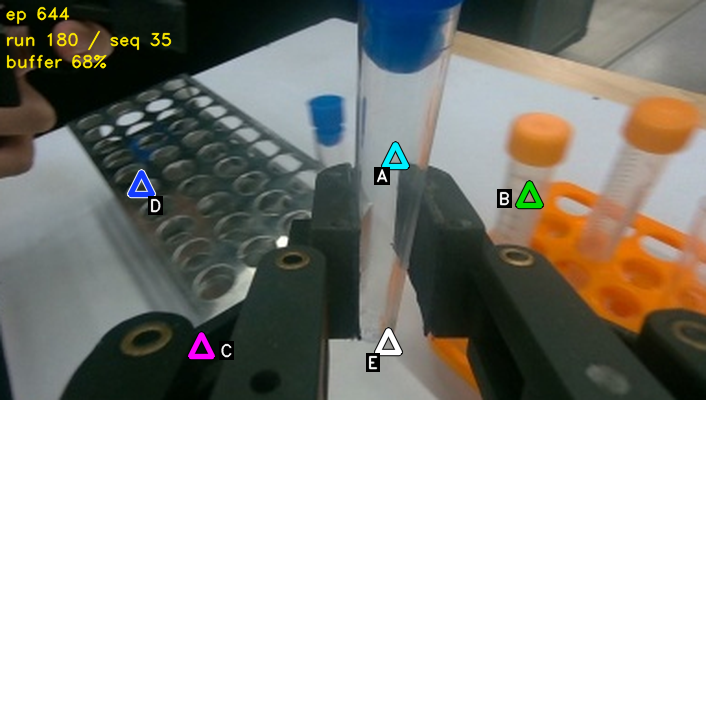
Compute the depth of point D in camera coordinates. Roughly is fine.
About 0.24 m
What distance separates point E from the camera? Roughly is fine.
About 0.23 m
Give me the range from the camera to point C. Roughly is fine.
About 0.06 m
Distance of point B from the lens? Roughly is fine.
About 0.15 m
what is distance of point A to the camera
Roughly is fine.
About 0.07 m
